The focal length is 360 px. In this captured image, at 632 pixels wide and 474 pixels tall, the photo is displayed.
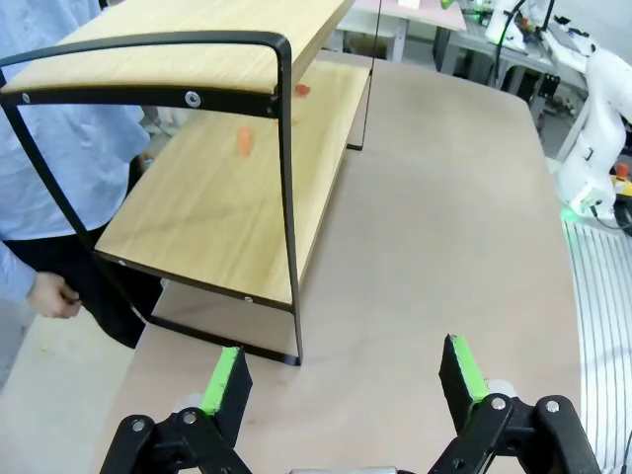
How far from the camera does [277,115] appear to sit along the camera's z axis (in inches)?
5.19

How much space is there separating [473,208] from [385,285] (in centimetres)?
22.1

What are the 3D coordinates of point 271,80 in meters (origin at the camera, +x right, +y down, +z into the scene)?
(-0.017, -0.060, 0.123)

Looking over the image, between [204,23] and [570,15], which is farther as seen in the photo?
[570,15]

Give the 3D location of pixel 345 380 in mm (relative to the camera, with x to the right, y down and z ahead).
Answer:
(32, 159, 391)

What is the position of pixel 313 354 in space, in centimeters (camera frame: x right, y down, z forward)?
(-0.4, 13.2, 40.9)

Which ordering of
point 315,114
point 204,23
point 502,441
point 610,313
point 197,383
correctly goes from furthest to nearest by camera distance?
point 610,313 → point 315,114 → point 197,383 → point 204,23 → point 502,441

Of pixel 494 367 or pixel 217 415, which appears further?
pixel 494 367

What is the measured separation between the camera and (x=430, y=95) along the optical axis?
75.6 centimetres

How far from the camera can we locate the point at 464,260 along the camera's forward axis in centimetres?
49.3

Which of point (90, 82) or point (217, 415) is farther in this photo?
point (90, 82)

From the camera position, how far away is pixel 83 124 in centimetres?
43.6

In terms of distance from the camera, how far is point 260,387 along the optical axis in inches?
15.05

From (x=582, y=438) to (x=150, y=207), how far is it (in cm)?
35.7

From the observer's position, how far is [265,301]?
0.28 metres

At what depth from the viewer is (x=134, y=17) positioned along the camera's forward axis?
182mm

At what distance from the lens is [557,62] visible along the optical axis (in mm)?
1419

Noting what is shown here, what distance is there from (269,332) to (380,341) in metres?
0.14

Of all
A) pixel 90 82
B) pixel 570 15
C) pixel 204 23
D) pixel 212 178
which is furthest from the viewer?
pixel 570 15

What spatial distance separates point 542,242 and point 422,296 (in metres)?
0.26

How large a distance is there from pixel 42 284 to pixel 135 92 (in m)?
0.53

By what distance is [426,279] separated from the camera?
472 millimetres

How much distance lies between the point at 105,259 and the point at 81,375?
1.15 metres
